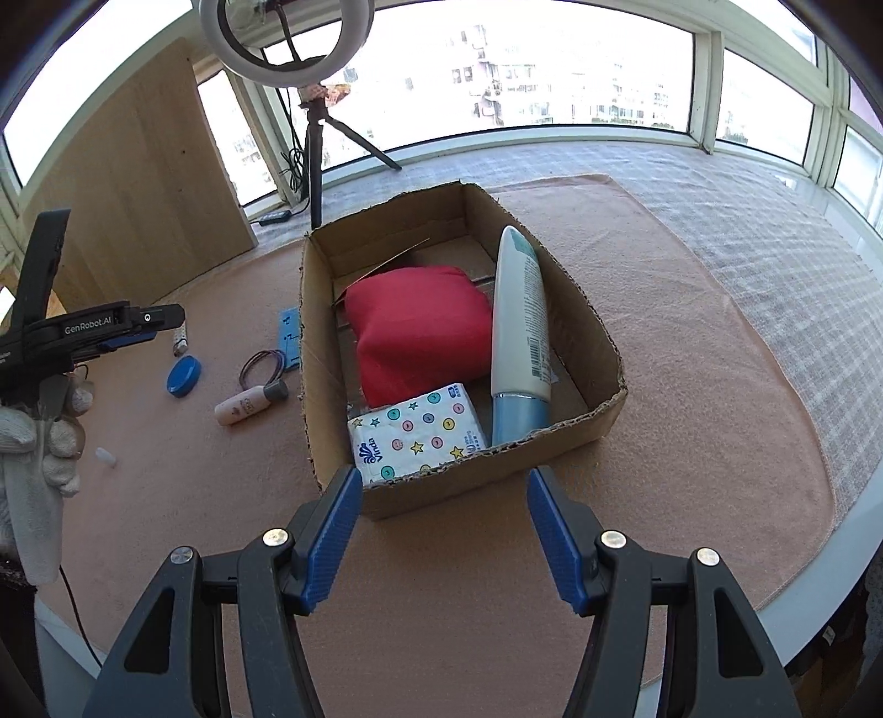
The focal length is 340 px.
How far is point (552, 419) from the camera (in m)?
0.21
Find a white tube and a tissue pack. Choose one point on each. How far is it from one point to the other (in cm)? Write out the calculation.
White tube: pixel (522, 326), depth ≈ 18.2 cm
Tissue pack: pixel (417, 431), depth ≈ 18.8 cm
Offset across the image ≈ 8.2 cm
Depth offset = 18.8 - 18.2 = 0.6 cm
Straight-line distance = √(offset across the image² + depth offset²) = √(8.2² + 0.6²) = 8.2 cm
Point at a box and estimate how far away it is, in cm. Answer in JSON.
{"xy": [602, 354], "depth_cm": 17.9}
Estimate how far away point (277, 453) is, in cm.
23.8
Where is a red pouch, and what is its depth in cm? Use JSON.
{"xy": [420, 332], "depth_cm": 20.5}
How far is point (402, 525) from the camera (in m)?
0.20
